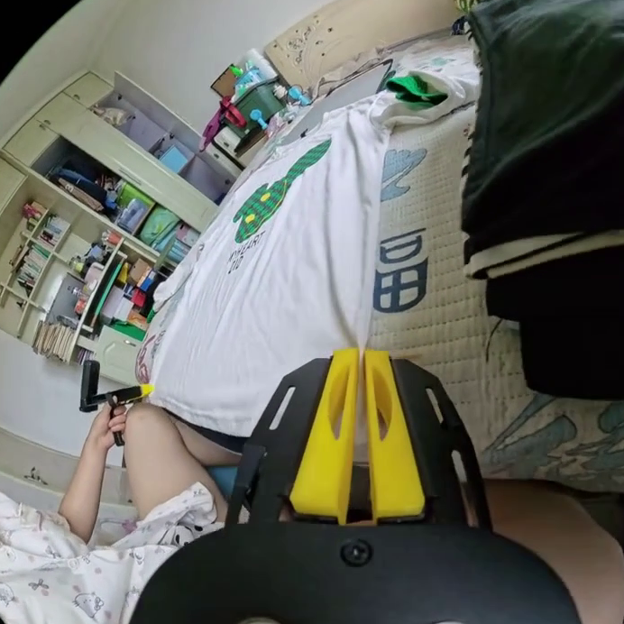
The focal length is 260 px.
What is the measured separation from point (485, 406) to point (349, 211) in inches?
14.76

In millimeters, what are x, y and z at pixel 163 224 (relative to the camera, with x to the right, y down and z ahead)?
(-2243, -1367, 3517)

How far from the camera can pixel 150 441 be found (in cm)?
63.4

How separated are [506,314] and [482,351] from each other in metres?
0.054

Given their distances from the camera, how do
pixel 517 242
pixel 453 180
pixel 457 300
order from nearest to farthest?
pixel 517 242 < pixel 457 300 < pixel 453 180

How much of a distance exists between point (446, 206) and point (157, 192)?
14.129 ft

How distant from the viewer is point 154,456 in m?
0.604

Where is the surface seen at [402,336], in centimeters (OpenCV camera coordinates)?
(9.6, 2.5, 25.9)

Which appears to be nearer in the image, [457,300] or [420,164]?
[457,300]

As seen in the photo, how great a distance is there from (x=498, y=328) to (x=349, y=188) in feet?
1.322

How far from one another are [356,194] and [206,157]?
458.2 cm

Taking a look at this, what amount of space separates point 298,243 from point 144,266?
3.738 metres

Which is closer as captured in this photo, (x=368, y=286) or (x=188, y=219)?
(x=368, y=286)

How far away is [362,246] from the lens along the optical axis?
1.219ft

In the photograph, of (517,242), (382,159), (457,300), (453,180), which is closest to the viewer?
(517,242)

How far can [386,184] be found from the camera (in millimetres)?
426

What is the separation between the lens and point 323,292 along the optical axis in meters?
0.366

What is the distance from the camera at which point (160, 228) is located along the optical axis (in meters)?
3.497

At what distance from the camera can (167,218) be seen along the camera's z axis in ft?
11.644

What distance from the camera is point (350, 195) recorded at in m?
0.468

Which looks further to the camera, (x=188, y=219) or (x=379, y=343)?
(x=188, y=219)

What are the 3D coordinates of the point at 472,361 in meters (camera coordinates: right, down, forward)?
(0.144, 0.041, 0.198)

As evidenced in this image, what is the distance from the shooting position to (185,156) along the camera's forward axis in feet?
12.545
